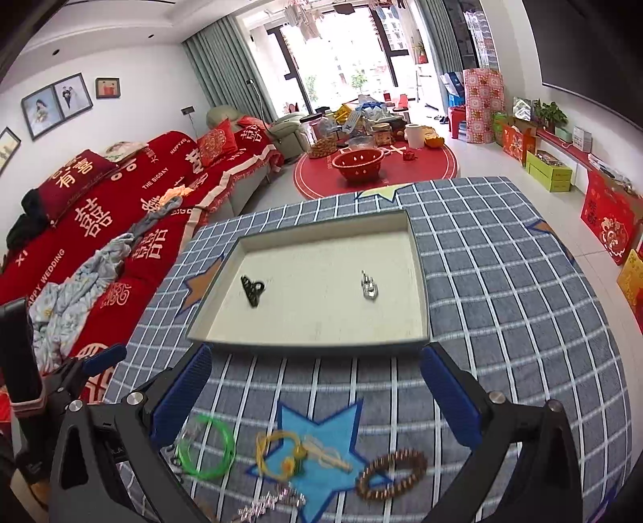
For the red round mat located at (429, 163) versus the point at (438, 215), closer to the camera is the point at (438, 215).
The image puts the point at (234, 90) at a depth of 251 centimeters.
In the real scene, the point at (224, 106) and the red round mat located at (429, 163) are separated by 259 centimeters, point to point.
The estimated depth of the black hair clip located at (252, 290) from the camera is 34 centimeters.
